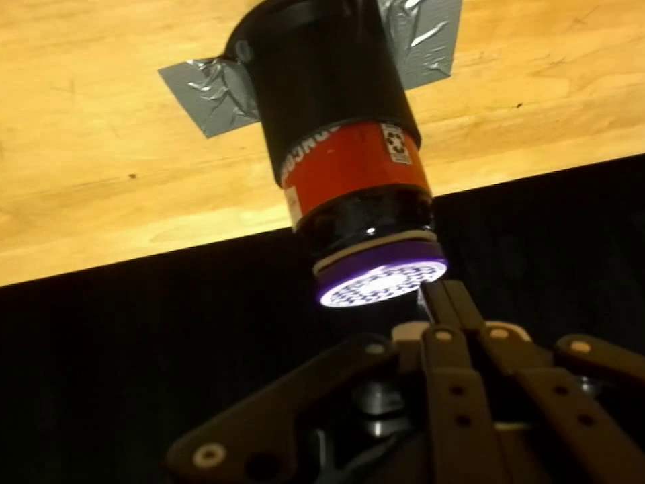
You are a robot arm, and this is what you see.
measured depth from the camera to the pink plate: pink plate not found
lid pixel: (384, 277)
